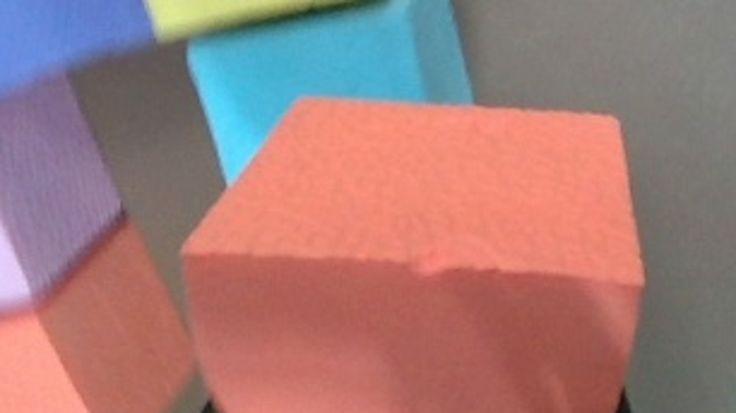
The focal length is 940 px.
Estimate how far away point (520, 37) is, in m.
0.292
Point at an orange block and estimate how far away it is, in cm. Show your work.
Position in the image: (414, 279)
Endpoints: (199, 349), (623, 378)
Apparent span = √((623 − 199)² + (378 − 349)²) = 425 px
True span ≈ 5.5 cm
Distance = focal length × true span ÷ apparent span = 940 × 5.5 ÷ 425 = 12.2 cm
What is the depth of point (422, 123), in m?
0.159
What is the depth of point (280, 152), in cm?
14.6
